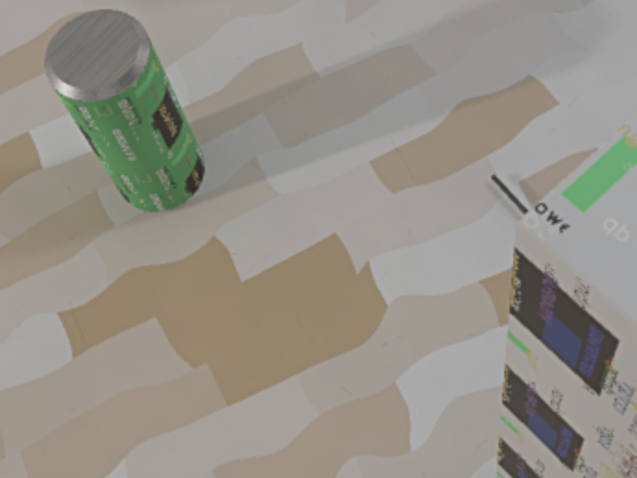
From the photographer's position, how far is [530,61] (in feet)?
2.163

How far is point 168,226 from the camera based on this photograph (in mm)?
645

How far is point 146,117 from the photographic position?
0.559 meters

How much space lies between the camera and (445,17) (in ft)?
2.229

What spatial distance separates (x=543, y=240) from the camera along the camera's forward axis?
0.244 m

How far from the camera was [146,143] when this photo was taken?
0.576m

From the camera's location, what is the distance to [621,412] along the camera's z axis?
28.3 centimetres

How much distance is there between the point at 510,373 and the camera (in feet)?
1.127

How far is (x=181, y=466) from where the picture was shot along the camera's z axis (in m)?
0.587
